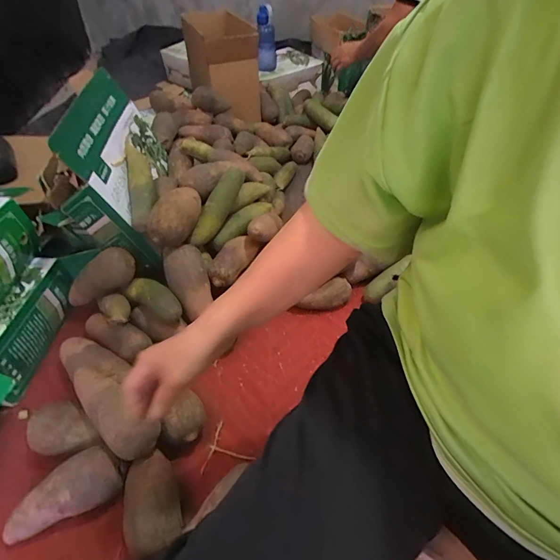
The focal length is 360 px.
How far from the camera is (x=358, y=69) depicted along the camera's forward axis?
1565 millimetres

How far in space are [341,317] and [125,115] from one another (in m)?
0.697

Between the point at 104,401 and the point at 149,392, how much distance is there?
20.7 cm

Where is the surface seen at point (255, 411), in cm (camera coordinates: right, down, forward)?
(-4.6, 24.7, 68.4)

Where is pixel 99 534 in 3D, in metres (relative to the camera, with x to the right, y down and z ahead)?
(-0.268, 0.378, 0.541)

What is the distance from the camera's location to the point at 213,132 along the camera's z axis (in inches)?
47.41

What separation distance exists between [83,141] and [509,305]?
2.631 ft

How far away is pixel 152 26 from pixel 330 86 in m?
0.975

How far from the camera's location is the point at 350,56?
1.238m

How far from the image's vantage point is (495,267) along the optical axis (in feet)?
0.662

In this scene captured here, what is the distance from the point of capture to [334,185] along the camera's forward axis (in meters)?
0.321

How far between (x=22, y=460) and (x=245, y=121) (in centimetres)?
124.1

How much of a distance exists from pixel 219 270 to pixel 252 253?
0.094 m

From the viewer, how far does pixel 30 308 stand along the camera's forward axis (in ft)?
2.333

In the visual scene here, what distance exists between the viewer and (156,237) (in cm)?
73.1

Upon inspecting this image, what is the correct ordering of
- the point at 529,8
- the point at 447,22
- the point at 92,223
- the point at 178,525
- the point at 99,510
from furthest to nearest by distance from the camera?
the point at 92,223 → the point at 99,510 → the point at 178,525 → the point at 447,22 → the point at 529,8

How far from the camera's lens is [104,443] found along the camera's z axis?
56.7 centimetres

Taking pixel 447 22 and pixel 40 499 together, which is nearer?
pixel 447 22

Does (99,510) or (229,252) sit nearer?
(99,510)

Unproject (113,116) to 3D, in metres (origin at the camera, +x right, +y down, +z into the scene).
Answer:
(-0.381, -0.374, 0.835)

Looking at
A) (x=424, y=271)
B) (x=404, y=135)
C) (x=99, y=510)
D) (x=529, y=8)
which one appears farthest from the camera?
(x=99, y=510)

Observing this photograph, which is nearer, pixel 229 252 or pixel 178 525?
pixel 178 525

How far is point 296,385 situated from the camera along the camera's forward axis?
0.716 meters
